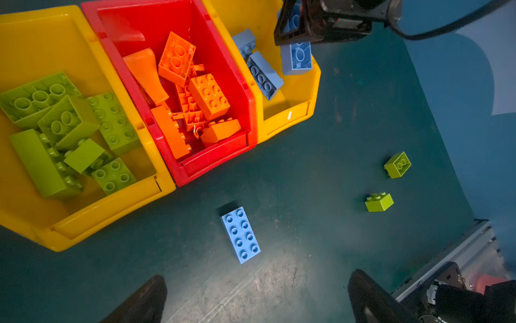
- Starting at the lime green lego near (117, 130) in the picture, which direction, left or right, leads horizontally to the blue brick near (235, 221)?
a. left b. right
- b. right
- If a tape measure were stretched from the lime green lego near (117, 130) to the blue brick near (235, 221), which way would it unroll in the image, right or left?
a. left b. right
- b. right
